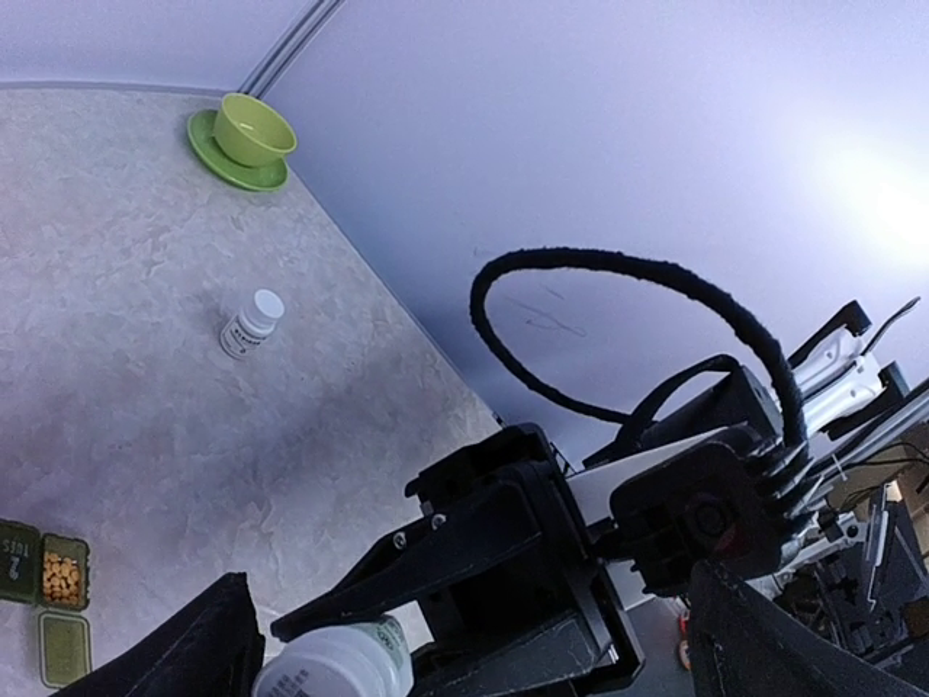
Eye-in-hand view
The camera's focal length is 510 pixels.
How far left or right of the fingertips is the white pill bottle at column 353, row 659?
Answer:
2.4cm left
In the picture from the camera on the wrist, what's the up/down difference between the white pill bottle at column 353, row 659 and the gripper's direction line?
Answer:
0.9cm down
